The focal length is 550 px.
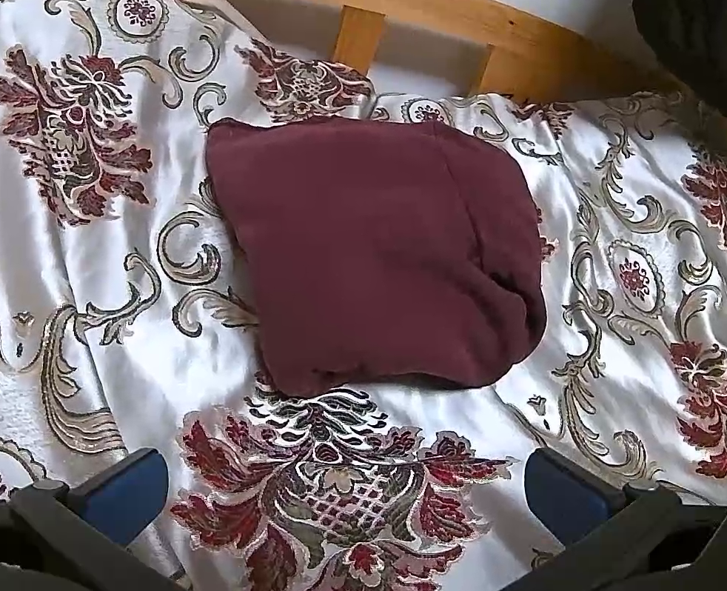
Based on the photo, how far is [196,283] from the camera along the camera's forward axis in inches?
13.43

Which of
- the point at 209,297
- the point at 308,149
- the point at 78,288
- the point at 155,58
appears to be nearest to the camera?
the point at 78,288

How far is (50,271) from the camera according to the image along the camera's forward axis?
26.4cm

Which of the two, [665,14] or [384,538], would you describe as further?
[665,14]

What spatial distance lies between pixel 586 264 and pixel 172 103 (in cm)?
39.5

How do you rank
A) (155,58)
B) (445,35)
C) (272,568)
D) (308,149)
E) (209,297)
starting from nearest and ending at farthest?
(272,568) < (209,297) < (308,149) < (155,58) < (445,35)

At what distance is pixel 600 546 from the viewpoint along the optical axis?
0.236 feet

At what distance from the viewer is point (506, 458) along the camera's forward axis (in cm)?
30.1

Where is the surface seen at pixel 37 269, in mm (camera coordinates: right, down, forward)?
(-175, -16, 261)

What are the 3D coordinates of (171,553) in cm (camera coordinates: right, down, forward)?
(-7.9, 10.6, 20.1)

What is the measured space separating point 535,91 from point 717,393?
441 mm

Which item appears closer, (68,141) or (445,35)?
(68,141)

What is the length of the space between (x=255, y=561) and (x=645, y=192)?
1.705ft

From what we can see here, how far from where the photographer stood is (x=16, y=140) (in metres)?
0.288

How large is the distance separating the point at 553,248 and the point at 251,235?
26.7 cm

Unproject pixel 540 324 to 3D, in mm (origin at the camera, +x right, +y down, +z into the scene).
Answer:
(115, 18, 345)

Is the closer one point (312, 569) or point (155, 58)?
point (312, 569)

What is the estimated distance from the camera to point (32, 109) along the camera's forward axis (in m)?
0.306

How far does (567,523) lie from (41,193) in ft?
1.023

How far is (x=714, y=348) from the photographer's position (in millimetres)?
415

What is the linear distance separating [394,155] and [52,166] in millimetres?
238

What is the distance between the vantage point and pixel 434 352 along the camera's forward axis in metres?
0.330

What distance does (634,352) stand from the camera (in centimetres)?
42.0
